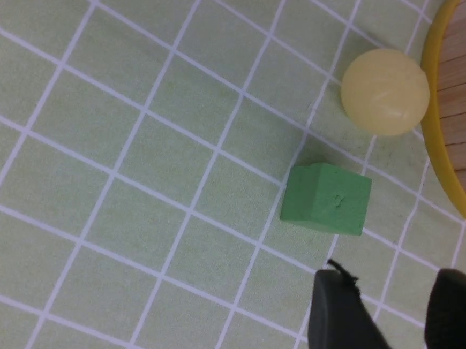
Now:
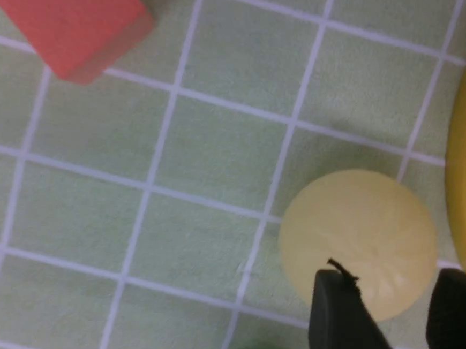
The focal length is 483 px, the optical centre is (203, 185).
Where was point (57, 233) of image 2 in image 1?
[207, 47]
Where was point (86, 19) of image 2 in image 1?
out of view
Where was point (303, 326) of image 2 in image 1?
[343, 153]
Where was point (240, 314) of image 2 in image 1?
[308, 135]
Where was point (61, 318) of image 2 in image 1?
[200, 106]
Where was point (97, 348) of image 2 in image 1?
[218, 134]
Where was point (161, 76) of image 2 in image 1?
out of view
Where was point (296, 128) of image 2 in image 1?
[350, 29]
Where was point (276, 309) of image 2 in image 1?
[328, 138]
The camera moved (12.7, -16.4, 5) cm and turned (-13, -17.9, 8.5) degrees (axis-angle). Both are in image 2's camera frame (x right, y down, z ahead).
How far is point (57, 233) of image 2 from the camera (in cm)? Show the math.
Same point in image 1: (207, 47)
Lens distortion: small
Corrected for the turn = (207, 47) rotated by (13, 17.9, -8.5) degrees = (339, -104)
Shift in y = -104 - 233 = -337 px
Pixels from centre = -104 - 185 = -289 px
Depth = (focal length * move down - pixels from centre * move ahead) / shift = (483 * (-16.4) - (-289) * 5) / (-337) = (-7921.2 - (-1445)) / (-337) = -6476.2 / (-337) = 19.2 cm
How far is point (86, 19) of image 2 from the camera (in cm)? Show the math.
Same point in image 1: out of view, so can't triangulate
Depth by eye: about 14.9 cm
